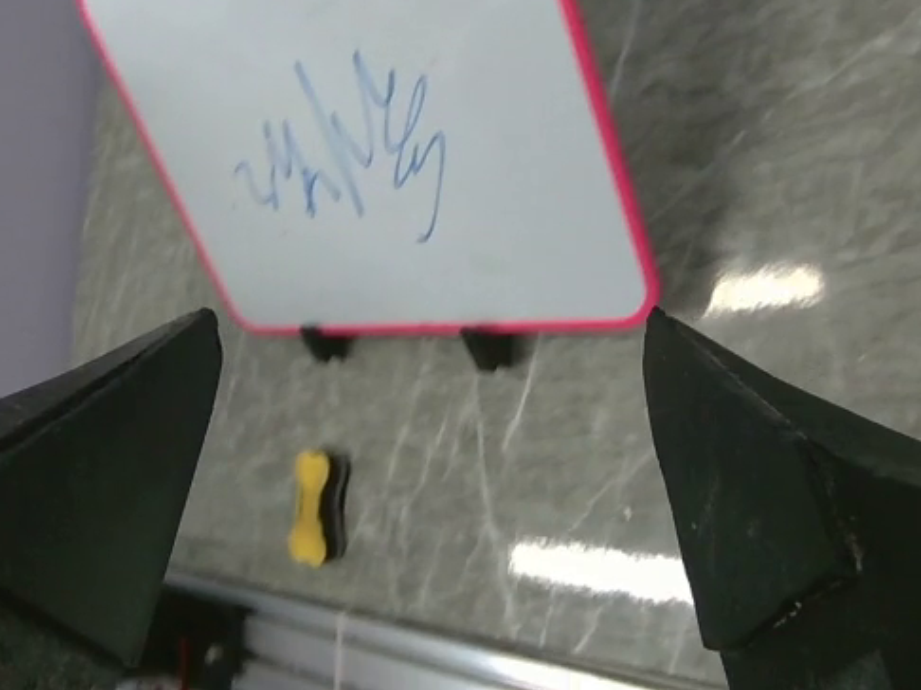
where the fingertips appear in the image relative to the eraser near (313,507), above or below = above
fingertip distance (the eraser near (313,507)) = 40.6 cm
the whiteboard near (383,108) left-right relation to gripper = left
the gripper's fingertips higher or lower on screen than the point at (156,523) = higher
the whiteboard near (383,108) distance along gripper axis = 22.5 cm
